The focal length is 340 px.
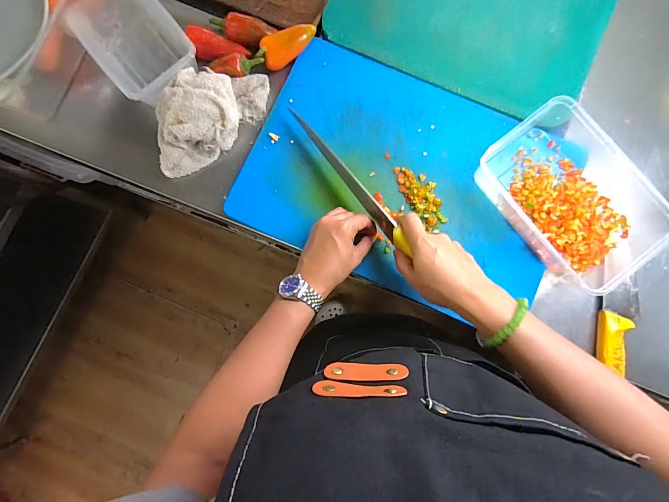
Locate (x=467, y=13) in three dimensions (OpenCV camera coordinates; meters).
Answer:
(0.201, -0.357, 0.509)

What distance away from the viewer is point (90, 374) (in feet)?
4.10

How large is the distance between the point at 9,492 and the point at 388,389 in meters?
1.72

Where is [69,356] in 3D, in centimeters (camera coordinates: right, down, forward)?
(-93.6, 37.3, 119.5)

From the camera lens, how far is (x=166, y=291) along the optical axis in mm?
1330

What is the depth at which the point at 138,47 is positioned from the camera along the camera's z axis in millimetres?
526

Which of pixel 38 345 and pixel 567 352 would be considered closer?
pixel 567 352

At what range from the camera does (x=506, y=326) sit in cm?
30.9

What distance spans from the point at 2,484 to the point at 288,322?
1540 millimetres

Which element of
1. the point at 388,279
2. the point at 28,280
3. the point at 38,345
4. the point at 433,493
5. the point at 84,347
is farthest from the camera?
the point at 84,347

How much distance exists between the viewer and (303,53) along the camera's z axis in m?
0.51

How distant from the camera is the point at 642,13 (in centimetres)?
52.9

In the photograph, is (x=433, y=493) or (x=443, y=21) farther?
(x=443, y=21)

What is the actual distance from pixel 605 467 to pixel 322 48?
0.55 metres

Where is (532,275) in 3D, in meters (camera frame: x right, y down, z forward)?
(0.271, 0.034, 0.464)

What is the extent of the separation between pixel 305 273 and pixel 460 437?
0.25 metres

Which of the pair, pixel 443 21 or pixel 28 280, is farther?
pixel 28 280

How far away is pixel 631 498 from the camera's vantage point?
0.15 meters

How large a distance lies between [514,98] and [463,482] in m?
0.51

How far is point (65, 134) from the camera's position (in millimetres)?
543

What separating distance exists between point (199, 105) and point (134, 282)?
106.0 centimetres

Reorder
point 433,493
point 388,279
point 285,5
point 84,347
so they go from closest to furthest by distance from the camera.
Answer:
point 433,493 → point 388,279 → point 285,5 → point 84,347

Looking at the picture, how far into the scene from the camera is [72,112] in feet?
1.77
